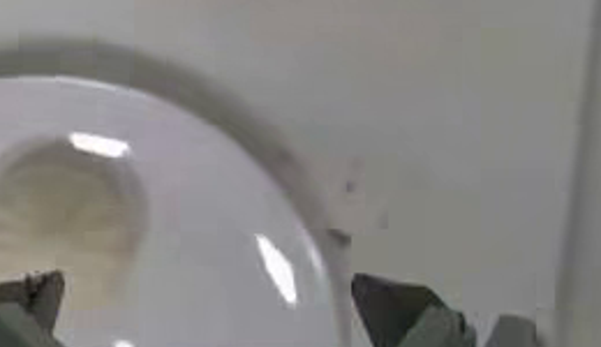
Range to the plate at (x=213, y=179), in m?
Approximately 0.41 metres.
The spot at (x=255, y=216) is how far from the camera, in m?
Approximately 0.42 metres.
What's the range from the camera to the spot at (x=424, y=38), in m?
Approximately 0.47 metres.
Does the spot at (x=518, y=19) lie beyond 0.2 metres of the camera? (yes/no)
Yes.
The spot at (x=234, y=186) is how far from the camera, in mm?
Approximately 412 millimetres.
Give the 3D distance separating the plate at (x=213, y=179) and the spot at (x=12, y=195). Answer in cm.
Approximately 11 centimetres.
